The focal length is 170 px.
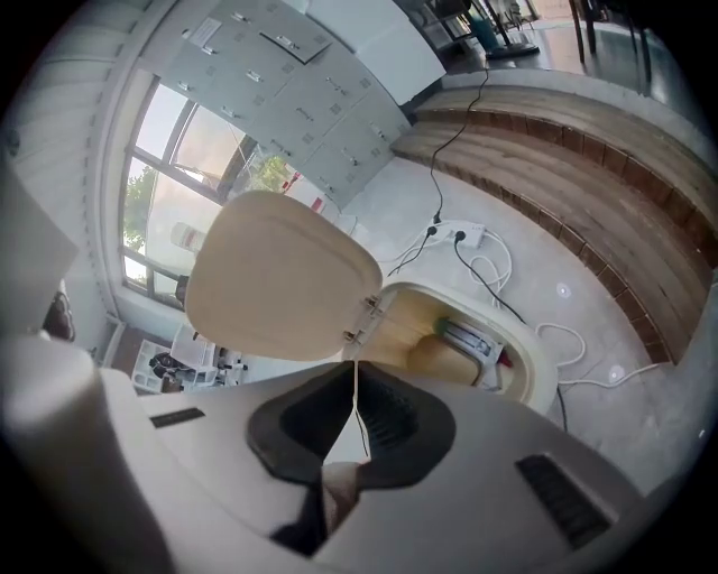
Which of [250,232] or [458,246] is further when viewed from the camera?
[458,246]

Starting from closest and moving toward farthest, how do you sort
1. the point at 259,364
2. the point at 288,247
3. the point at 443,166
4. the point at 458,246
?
the point at 288,247
the point at 458,246
the point at 443,166
the point at 259,364

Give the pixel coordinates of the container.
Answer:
(443, 360)

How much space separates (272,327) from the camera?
195mm

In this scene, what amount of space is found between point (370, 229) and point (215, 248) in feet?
3.231

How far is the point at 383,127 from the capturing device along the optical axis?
1014 mm

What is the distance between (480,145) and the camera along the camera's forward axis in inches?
21.47

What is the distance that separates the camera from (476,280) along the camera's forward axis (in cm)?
51.0

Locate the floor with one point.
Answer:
[611,338]

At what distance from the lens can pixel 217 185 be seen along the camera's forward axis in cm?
151.0

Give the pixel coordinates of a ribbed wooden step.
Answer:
(561,157)

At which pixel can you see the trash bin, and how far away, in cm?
[406,320], 36.1 cm

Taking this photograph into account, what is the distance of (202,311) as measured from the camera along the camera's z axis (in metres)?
0.138

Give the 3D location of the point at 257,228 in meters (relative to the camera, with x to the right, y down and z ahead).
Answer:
(-0.092, -0.048, 0.139)

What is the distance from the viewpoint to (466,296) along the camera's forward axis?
175 millimetres

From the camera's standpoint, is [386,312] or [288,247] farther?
[386,312]

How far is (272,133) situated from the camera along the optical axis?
879mm

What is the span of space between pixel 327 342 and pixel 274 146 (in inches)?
53.96

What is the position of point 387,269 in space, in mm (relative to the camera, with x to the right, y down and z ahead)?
(146, -55, 816)

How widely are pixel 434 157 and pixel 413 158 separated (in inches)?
10.71

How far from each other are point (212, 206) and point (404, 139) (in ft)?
7.462
